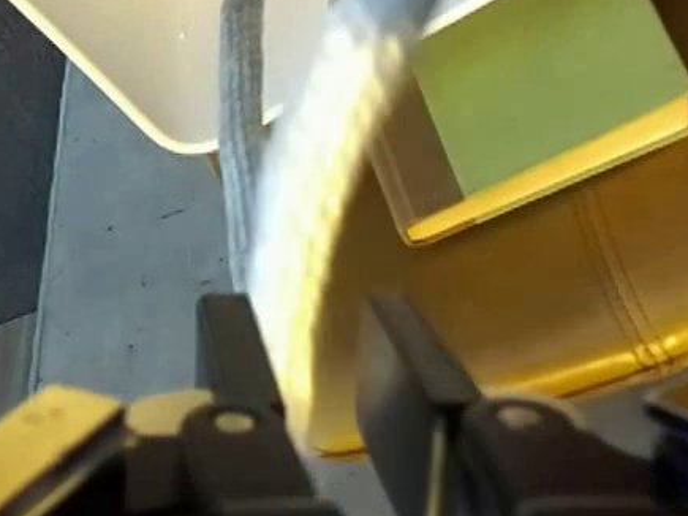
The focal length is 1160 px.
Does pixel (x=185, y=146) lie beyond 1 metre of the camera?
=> no
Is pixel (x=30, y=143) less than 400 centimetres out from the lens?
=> yes
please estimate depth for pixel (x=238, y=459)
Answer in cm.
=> 12.2 centimetres
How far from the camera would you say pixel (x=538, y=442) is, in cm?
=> 13.1 centimetres
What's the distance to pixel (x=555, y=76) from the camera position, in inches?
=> 22.5 inches
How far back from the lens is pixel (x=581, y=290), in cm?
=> 56.1 centimetres
